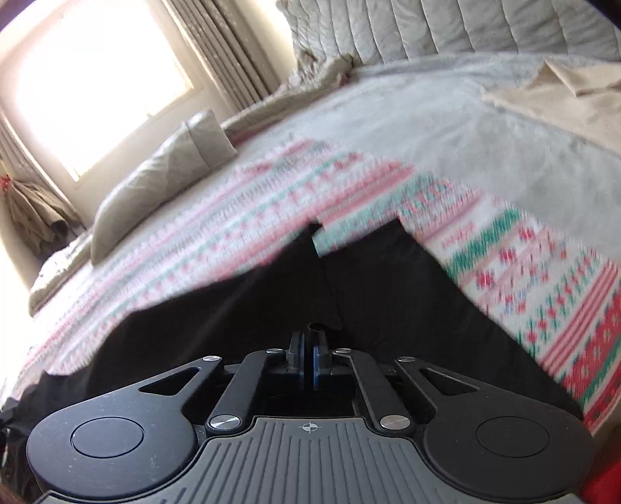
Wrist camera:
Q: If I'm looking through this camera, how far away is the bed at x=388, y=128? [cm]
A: 45.5 cm
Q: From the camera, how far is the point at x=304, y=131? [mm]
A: 664 mm
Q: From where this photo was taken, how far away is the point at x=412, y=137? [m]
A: 0.386 m
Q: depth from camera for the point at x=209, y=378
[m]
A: 0.074 m
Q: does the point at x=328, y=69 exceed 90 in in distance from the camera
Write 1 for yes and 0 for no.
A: 0
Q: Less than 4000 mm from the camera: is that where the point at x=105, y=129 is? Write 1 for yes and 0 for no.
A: 1
